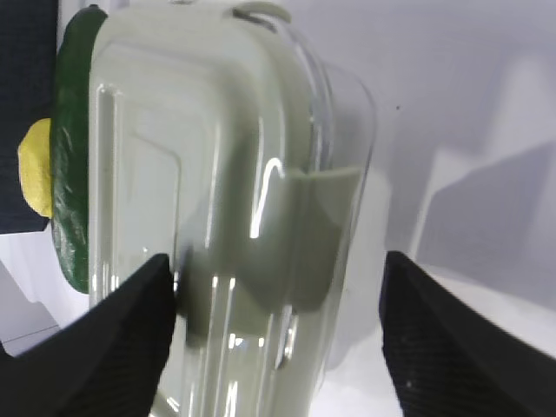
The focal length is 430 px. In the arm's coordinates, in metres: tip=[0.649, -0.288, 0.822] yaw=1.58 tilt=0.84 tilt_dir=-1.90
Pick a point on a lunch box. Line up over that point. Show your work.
Lunch box: at (227, 200)
Going straight down, the gripper lands at: (275, 282)
Error right in the picture ≈ 0.009 m, after correcting for the viewing angle (in raw pixels, the point is left of the landing spot)
Error up in the picture ≈ 0.028 m
Picture right, in the arm's axes = (cos(yaw), sin(yaw)) = (cos(1.58), sin(1.58)) = (-0.009, 1.000)
Picture up, in the arm's axes = (-sin(yaw), cos(yaw)) = (-1.000, -0.009)
Move = error right × picture right + error up × picture up = 0.009 × (-0.009, 1.000) + 0.028 × (-1.000, -0.009) = (-0.028, 0.009) m
Goal = tip + move = (0.649, -0.288) + (-0.028, 0.009) = (0.621, -0.279) m
Distance to move = √((-0.028)² + 0.009²) = 0.029 m
Lined up already (within 0.02 m)? 0.029 ≥ 0.02, so no
